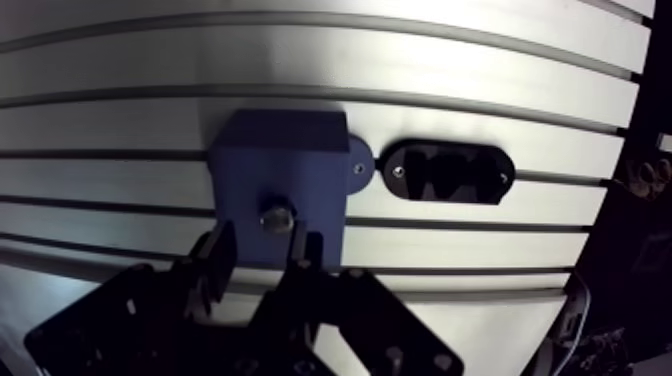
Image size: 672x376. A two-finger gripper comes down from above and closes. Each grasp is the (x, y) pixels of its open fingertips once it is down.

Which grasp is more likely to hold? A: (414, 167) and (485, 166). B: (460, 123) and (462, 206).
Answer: B

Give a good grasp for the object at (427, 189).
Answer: [[452, 211], [465, 118]]

